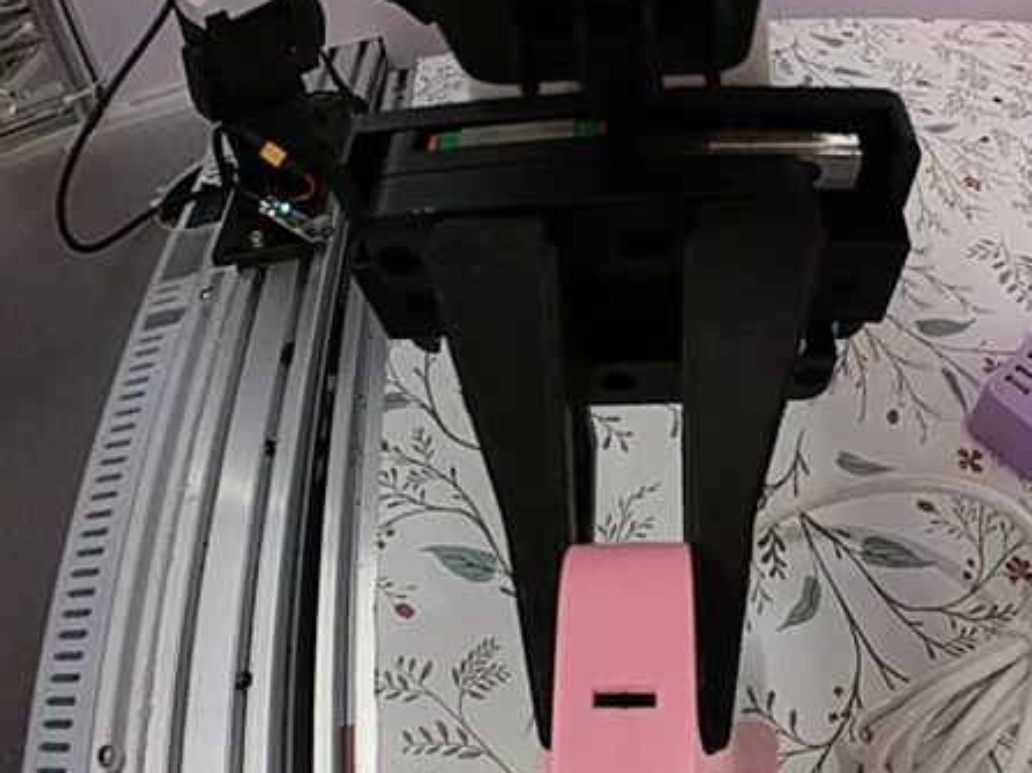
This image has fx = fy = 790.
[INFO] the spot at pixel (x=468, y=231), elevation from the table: 21.2 centimeters
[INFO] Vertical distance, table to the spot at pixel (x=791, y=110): 21.7 centimeters
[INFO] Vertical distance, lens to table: 28.4 centimeters
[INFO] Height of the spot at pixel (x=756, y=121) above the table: 21.5 centimeters
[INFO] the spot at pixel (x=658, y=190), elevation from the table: 21.4 centimeters
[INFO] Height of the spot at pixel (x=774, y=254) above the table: 21.0 centimeters
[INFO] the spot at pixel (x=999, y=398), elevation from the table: 2.9 centimeters
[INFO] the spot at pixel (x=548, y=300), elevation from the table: 20.6 centimeters
